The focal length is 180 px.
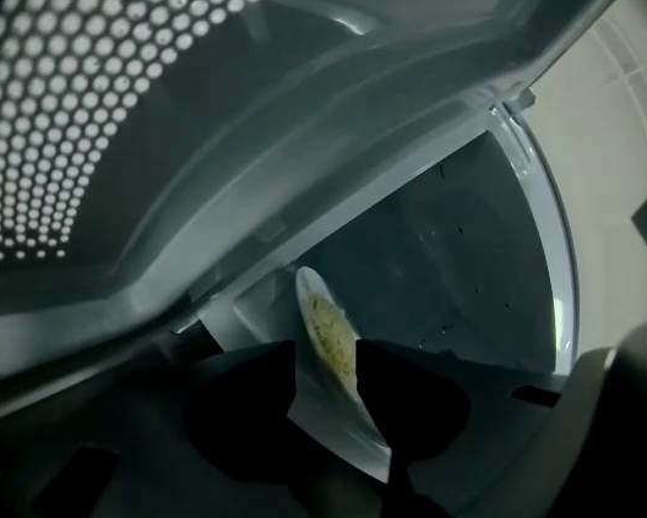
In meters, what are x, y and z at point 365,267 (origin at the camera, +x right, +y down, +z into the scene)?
(0.076, 0.016, 0.328)

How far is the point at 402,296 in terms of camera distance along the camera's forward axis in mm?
328

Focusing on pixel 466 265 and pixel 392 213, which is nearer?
pixel 466 265

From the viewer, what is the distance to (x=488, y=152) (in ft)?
0.257

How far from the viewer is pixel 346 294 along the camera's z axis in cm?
33.5

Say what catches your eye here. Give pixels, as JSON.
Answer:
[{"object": "plate", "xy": [331, 334]}, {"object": "door", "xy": [119, 98]}]

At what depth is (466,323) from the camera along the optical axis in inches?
10.64

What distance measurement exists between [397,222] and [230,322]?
29.6 cm

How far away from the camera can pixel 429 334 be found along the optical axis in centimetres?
32.6

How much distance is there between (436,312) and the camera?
323 millimetres

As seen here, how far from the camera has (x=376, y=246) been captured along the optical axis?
321 millimetres

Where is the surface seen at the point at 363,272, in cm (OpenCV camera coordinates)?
(7.2, 2.5, 33.0)

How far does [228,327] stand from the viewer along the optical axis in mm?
93

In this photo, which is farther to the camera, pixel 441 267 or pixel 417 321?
pixel 417 321

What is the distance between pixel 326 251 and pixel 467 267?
0.736ft

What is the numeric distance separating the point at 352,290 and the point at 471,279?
195mm

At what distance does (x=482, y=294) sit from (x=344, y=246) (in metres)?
0.230
